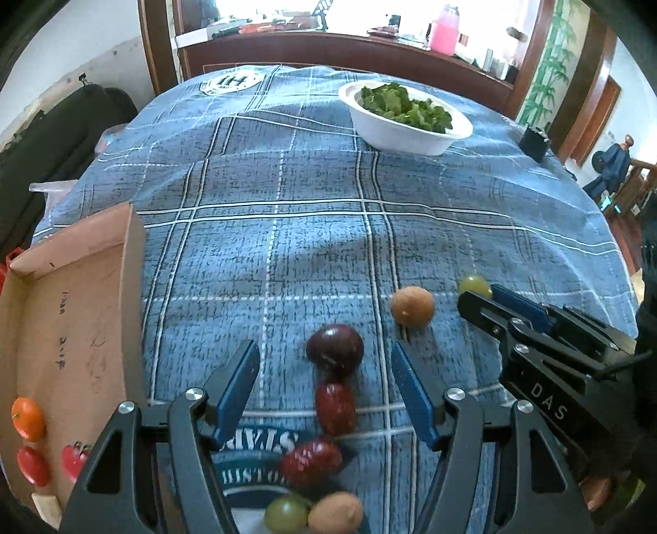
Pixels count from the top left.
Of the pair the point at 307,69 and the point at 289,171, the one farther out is the point at 307,69.
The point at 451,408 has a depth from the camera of 65 millimeters.
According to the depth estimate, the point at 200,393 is 72 millimeters from the camera.
